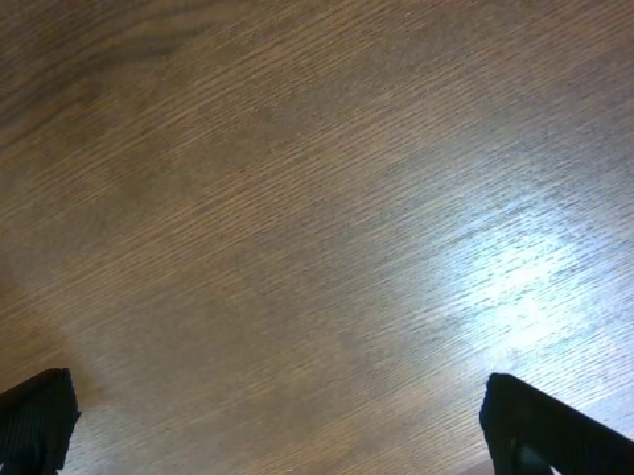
<question>How far from the point at <46, 330> is the point at <469, 166>?
A. 5.8 centimeters
B. 11.9 centimeters
C. 24.5 centimeters
D. 2.8 centimeters</question>
<answer>C</answer>
<question>Find the real distance, not the image one, between the point at <266, 434> and the point at <451, 193>.
A. 26.9 centimeters
B. 17.6 centimeters</question>
<answer>B</answer>
<question>Between the point at <469, 166> and the point at <355, 454>, which is at greater depth?
A. the point at <355, 454>
B. the point at <469, 166></question>
<answer>A</answer>
<question>What's the 3D distance the point at <321, 345> to the point at <344, 298>?
A. 3.0 centimeters
B. 2.0 centimeters</question>
<answer>A</answer>
